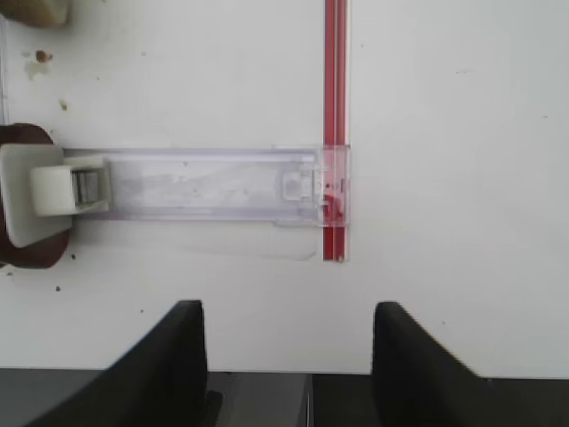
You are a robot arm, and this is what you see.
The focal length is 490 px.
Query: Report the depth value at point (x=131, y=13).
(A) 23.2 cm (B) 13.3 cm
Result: A
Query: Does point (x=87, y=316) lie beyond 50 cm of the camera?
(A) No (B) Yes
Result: A
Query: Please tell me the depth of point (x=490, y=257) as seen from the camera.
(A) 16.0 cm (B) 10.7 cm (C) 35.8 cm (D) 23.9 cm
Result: D
